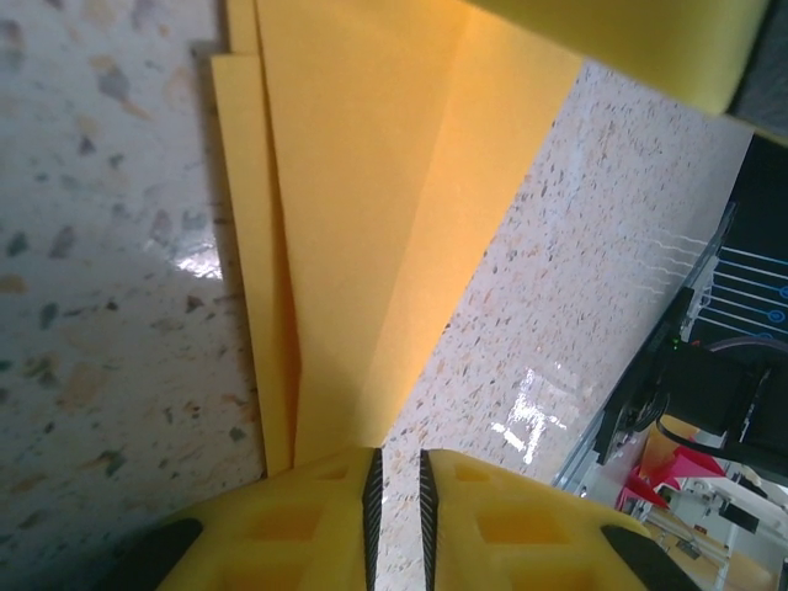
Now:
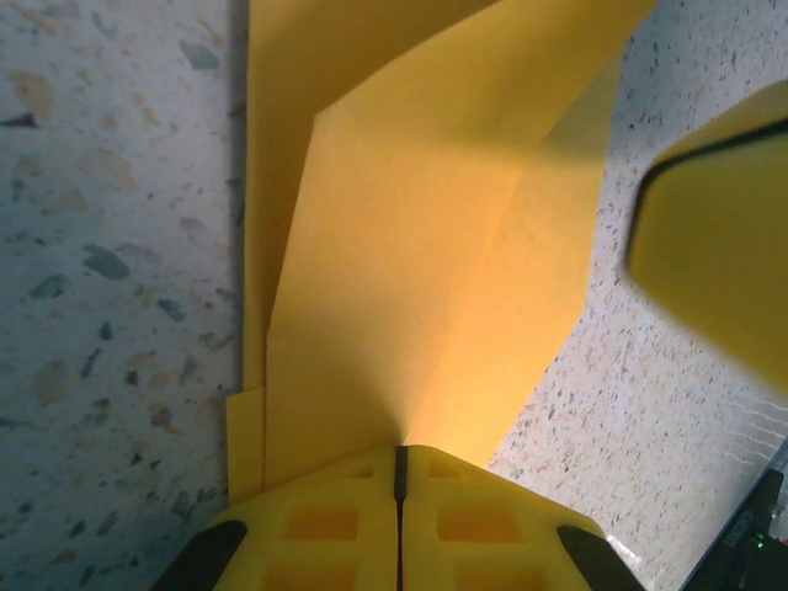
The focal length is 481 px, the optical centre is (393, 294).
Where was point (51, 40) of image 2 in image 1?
out of view
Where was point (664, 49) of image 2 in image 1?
out of view
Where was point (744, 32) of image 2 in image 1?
out of view
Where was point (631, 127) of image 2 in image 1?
out of view
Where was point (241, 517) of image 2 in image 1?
on the gripper
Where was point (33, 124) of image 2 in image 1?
out of view
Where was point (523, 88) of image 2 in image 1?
out of view
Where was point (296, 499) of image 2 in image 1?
on the gripper
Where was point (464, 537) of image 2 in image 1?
on the gripper
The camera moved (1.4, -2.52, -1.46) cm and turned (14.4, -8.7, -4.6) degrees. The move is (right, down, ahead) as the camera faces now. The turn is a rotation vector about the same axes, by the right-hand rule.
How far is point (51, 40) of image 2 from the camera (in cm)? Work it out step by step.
In image 1: out of view, so can't triangulate
Depth ≈ 4.7 cm
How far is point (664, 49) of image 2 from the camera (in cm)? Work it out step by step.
In image 1: out of view, so can't triangulate
Depth ≈ 12.5 cm
